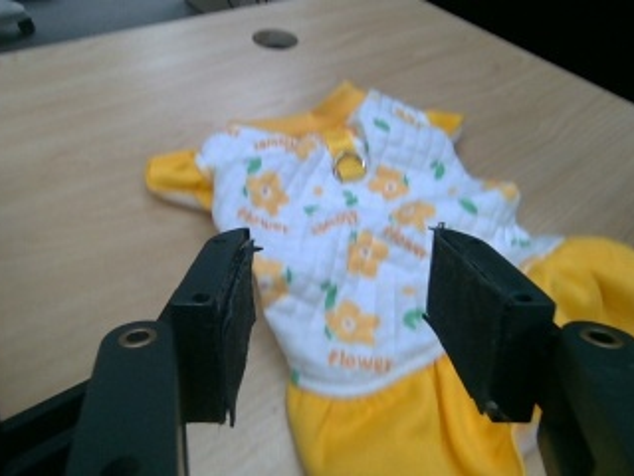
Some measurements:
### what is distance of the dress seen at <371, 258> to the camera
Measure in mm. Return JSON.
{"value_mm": 249}

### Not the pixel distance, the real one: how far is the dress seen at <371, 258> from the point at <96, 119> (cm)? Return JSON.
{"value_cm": 24.1}

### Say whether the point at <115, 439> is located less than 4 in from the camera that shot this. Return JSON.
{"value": true}

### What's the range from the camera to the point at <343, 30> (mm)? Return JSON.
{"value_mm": 484}

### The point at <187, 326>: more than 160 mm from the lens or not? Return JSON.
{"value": false}

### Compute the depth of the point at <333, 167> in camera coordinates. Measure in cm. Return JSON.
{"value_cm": 29.3}

